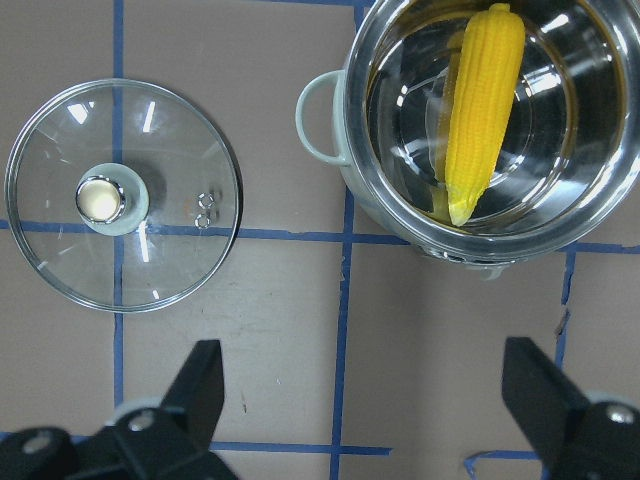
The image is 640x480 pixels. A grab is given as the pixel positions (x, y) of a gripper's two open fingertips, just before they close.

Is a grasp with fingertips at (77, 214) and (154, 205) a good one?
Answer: Yes

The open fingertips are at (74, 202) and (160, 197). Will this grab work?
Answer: Yes

